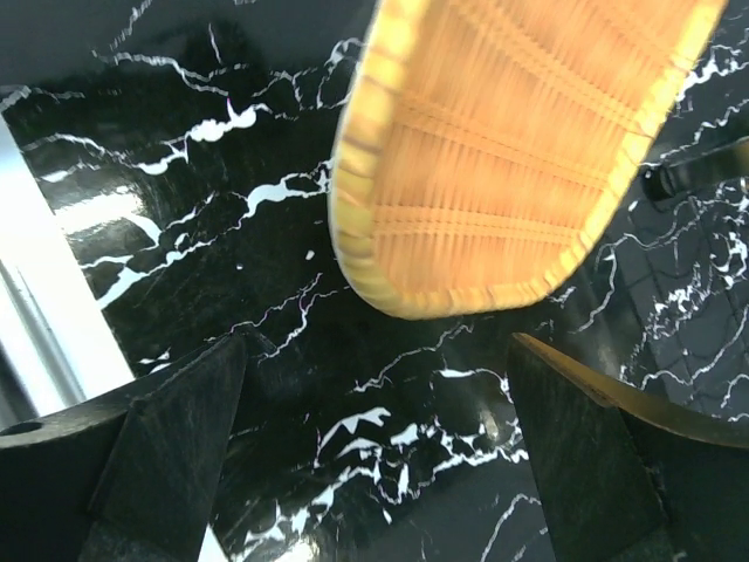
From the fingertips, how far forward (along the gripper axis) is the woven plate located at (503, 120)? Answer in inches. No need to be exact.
3
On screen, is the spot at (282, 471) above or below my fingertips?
below
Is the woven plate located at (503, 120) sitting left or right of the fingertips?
right
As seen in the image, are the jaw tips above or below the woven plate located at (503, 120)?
below
